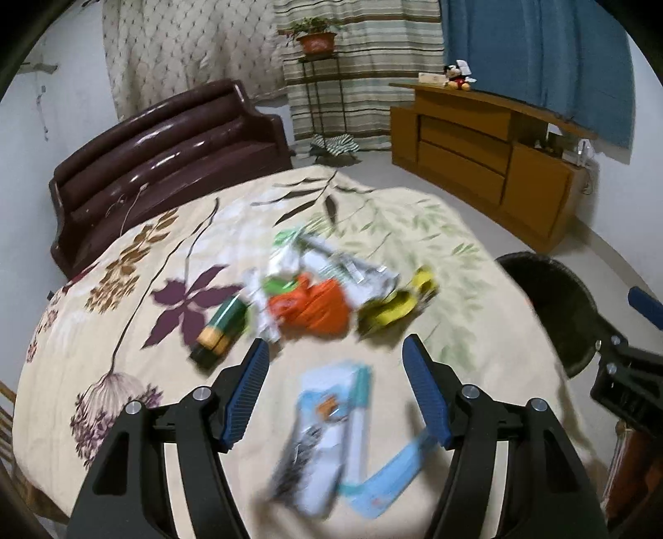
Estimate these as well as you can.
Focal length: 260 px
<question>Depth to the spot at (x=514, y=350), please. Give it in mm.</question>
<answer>In this image, the depth of the spot at (x=514, y=350) is roughly 158 millimeters.</answer>
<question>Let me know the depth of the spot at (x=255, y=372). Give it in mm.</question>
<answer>The spot at (x=255, y=372) appears at a camera distance of 94 millimeters.</answer>
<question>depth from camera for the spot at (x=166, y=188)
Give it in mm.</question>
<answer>By my estimate, the spot at (x=166, y=188) is 1345 millimeters from the camera.</answer>
